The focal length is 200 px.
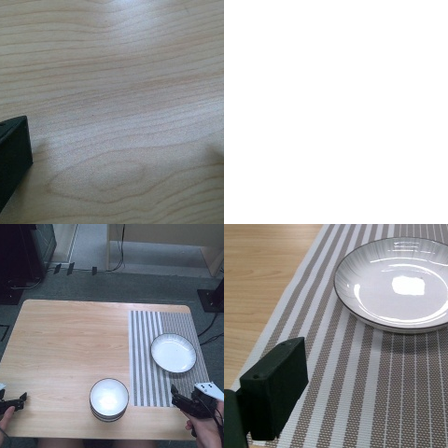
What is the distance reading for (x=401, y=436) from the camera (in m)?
0.166

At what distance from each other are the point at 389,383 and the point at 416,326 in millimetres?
76

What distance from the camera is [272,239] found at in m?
0.428

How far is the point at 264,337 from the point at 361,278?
151 mm

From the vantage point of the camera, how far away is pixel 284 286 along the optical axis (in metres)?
0.325

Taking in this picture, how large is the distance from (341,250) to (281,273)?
110 mm

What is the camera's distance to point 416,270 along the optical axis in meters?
0.281

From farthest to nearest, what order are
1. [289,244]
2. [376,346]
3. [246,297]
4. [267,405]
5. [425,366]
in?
[289,244] > [246,297] > [376,346] > [425,366] > [267,405]

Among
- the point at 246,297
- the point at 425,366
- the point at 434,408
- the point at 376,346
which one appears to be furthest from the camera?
the point at 246,297

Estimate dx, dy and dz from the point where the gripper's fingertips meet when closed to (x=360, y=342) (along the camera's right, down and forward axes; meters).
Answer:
(0.003, 0.002, 0.123)

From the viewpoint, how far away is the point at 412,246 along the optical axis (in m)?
0.292

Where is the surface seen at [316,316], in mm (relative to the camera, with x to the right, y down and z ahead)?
(-24, -25, 271)

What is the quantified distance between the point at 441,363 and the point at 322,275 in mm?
220

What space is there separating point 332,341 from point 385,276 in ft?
0.417

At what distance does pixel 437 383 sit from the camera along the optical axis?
0.186m

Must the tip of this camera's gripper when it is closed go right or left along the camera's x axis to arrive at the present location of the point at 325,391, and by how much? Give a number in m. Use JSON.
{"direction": "left", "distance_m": 0.036}

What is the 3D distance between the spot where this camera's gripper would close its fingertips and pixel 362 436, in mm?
102

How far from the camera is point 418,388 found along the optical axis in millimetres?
187

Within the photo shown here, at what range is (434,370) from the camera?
19.5cm

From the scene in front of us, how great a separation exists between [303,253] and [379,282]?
167mm

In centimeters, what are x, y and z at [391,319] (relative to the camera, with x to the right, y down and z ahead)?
(6.7, -2.0, 23.8)

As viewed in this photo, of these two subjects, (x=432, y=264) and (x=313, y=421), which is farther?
(x=432, y=264)

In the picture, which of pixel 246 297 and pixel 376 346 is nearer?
pixel 376 346

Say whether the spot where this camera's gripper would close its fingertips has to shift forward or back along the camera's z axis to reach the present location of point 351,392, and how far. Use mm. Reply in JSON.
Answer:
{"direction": "forward", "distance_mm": 90}

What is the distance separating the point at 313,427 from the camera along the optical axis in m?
0.187

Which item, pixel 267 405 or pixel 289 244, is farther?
pixel 289 244

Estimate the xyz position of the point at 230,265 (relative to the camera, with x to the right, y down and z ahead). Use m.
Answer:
(-0.182, -0.124, 0.388)
